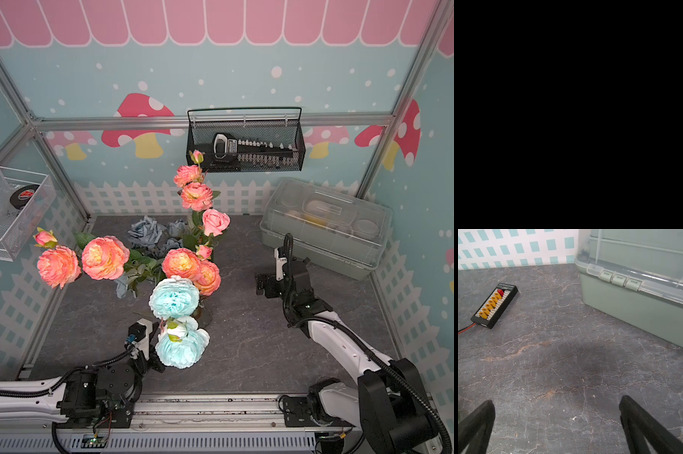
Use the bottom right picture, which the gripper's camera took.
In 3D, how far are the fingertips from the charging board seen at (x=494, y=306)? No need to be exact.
I estimate 35 centimetres.
